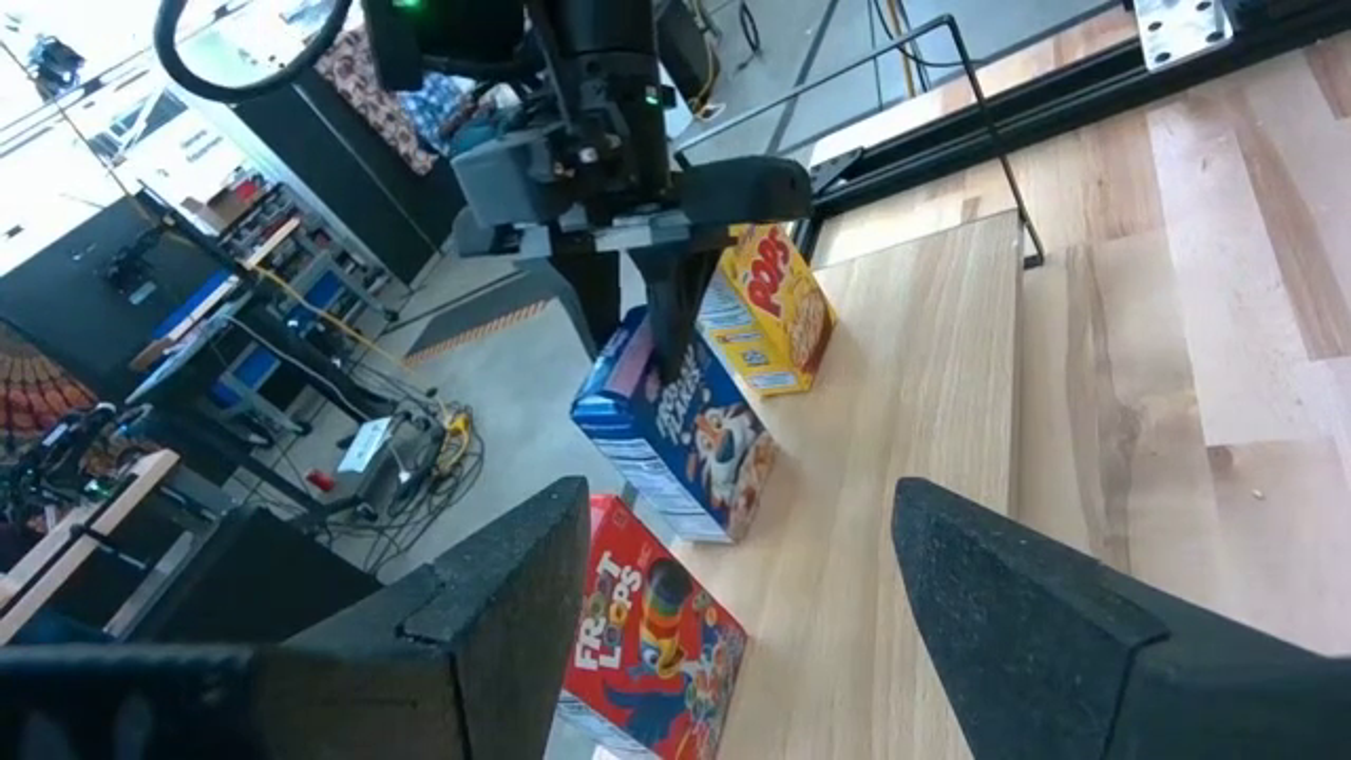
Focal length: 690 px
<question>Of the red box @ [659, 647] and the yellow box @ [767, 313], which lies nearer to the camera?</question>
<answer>The red box</answer>
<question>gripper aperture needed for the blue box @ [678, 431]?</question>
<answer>80 millimetres</answer>
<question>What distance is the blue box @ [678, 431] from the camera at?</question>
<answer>356 millimetres</answer>
